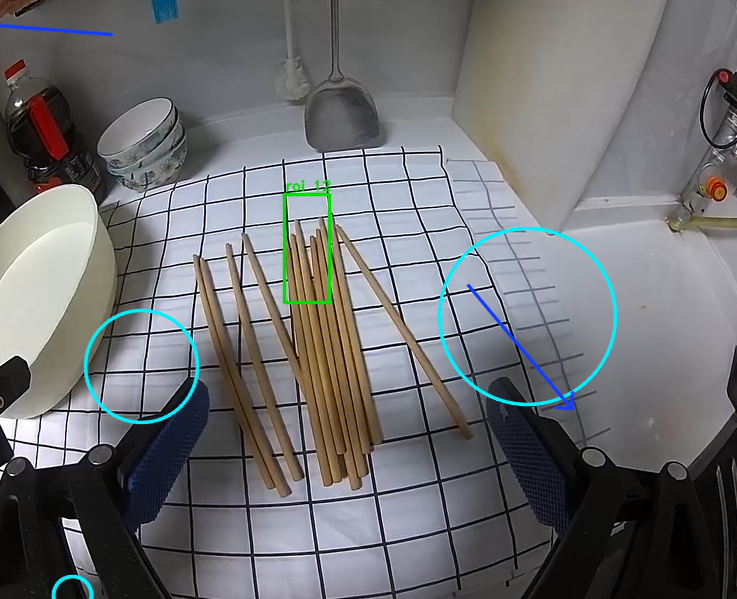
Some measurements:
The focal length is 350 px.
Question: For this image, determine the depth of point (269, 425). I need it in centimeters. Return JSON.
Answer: {"value_cm": 24.5}

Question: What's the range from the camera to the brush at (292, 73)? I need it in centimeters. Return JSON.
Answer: {"value_cm": 37.9}

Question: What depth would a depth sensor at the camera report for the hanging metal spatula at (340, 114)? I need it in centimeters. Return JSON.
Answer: {"value_cm": 37.6}

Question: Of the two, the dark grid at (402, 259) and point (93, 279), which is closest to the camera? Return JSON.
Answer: {"value": "point (93, 279)"}

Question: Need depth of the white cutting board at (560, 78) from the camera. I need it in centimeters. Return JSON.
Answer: {"value_cm": 26.1}

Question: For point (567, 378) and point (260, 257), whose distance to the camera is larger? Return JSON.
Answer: {"value": "point (260, 257)"}

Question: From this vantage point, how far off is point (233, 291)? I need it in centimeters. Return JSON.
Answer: {"value_cm": 30.7}

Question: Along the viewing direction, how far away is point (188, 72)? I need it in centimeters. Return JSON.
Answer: {"value_cm": 34.2}

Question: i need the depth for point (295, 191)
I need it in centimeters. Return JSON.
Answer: {"value_cm": 37.0}

